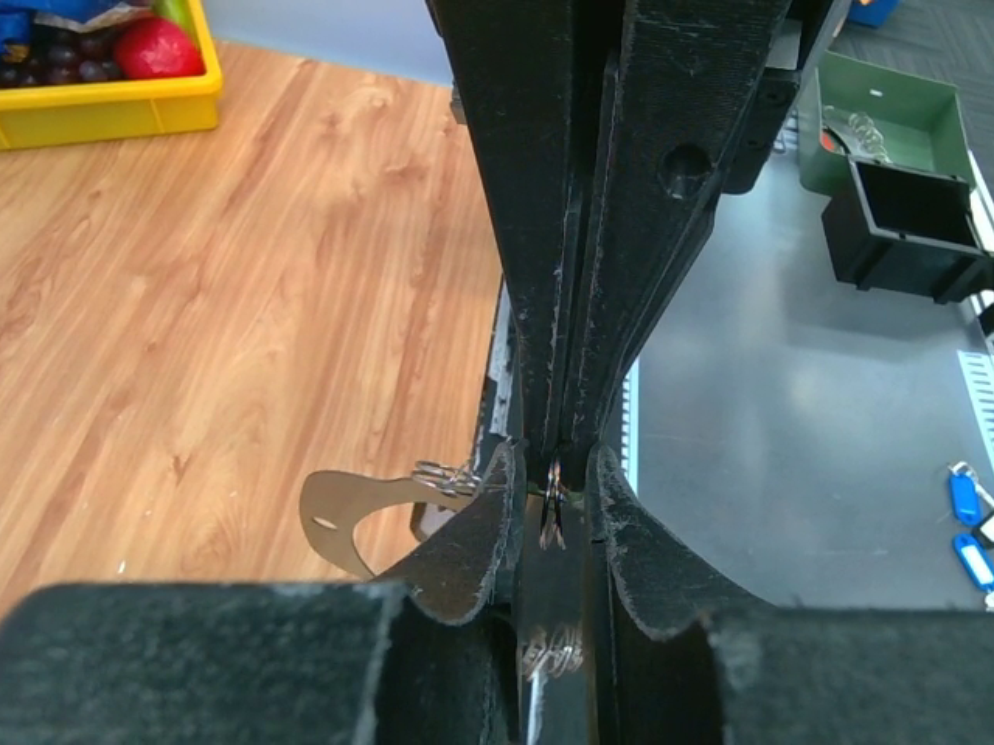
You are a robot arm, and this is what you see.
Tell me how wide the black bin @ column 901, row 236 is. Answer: 169 millimetres
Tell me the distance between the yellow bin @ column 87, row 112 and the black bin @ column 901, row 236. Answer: 759 millimetres
